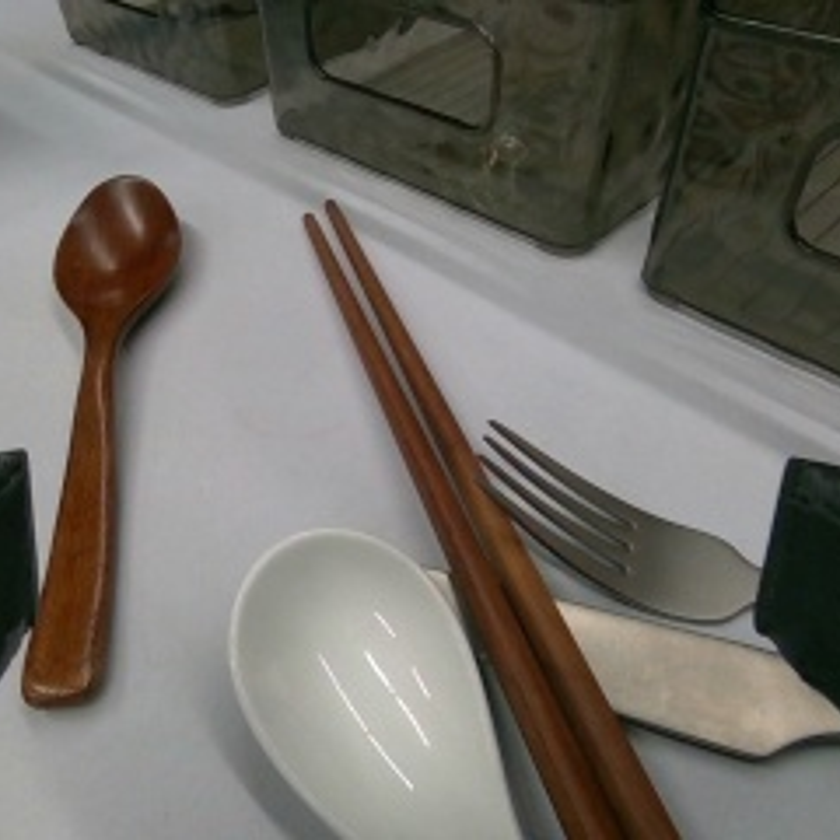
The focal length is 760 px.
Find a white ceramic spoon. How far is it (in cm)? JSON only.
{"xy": [358, 680], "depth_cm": 13.5}
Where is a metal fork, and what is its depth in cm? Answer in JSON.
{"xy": [666, 568], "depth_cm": 15.8}
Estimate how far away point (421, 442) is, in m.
0.183
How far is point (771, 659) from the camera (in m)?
0.140
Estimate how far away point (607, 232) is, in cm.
23.8
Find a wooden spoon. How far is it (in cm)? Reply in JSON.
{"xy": [120, 239], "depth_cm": 23.9}
